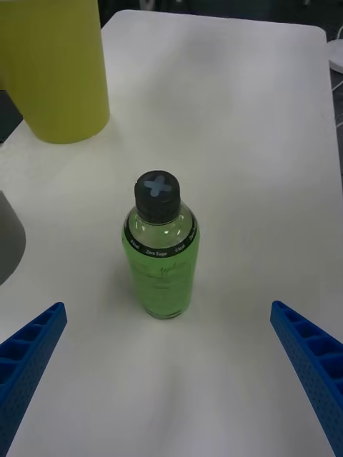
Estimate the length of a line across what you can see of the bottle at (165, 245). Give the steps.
Physical size ~ 6.0 cm
Edges: (122, 239), (197, 250)
Size in pixels = sqrt((197 - 122)**2 + (250 - 239)**2) = 76 px
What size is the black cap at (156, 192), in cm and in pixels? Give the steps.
Physical size ~ 3.5 cm
Edges: (156, 170), (158, 222)
Size in pixels = sqrt((158 - 156)**2 + (222 - 170)**2) = 52 px
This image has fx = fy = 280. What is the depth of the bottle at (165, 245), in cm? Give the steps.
Depth = focal length * physical size / size in pixels = 280 * 6.0 / 76 = 22.1 cm
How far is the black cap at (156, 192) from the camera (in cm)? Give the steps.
Depth = focal length * physical size / size in pixels = 280 * 3.5 / 52 = 18.8 cm
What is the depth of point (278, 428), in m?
0.272
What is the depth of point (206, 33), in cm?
75.8
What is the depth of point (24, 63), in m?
0.386
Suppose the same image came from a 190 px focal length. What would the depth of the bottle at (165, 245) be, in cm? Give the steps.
Depth = focal length * physical size / size in pixels = 190 * 6.0 / 76 = 15.0 cm
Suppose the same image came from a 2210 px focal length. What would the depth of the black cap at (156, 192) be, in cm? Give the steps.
Depth = focal length * physical size / size in pixels = 2210 * 3.5 / 52 = 148.8 cm
